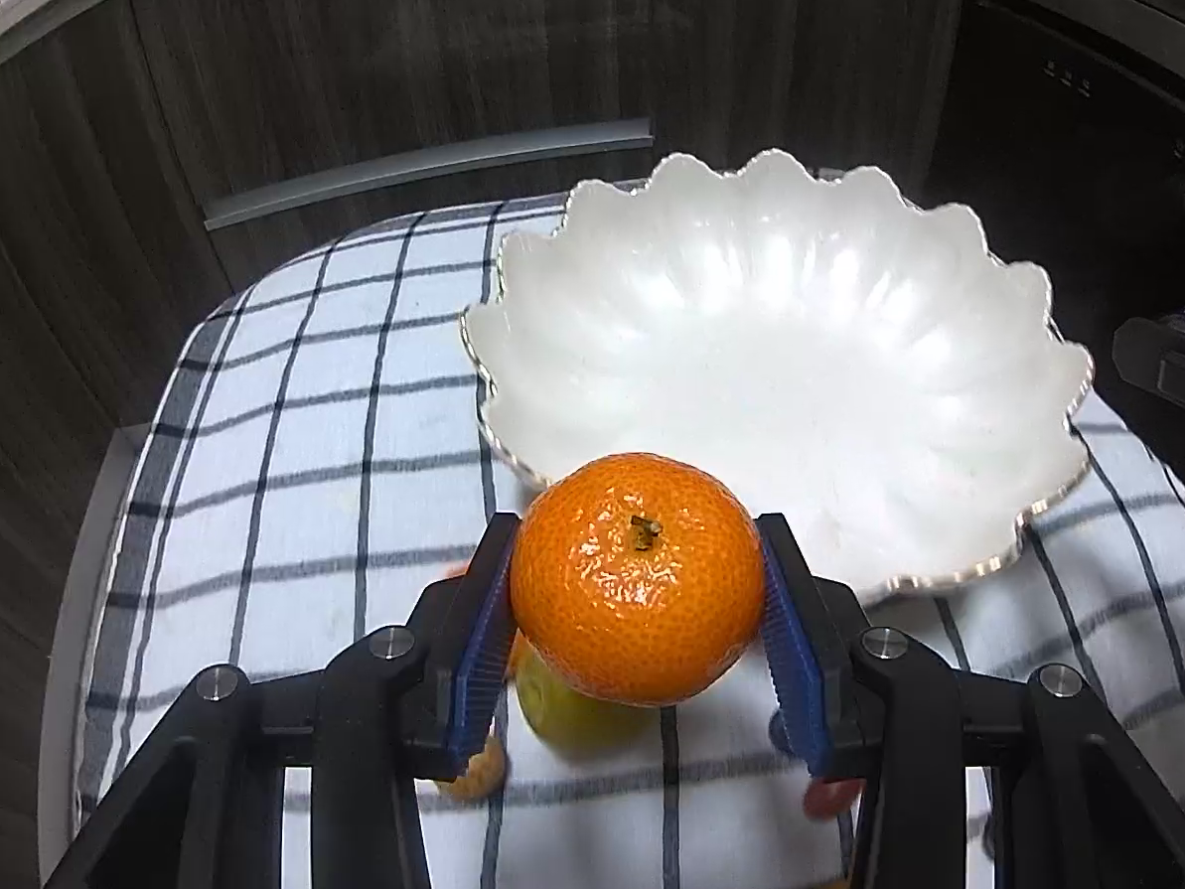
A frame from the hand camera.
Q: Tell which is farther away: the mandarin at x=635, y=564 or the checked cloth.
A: checked cloth
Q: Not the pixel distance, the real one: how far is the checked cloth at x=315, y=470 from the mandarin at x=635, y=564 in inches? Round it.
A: 10
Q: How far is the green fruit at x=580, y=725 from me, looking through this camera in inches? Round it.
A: 7
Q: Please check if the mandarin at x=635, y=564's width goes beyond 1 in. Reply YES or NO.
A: YES
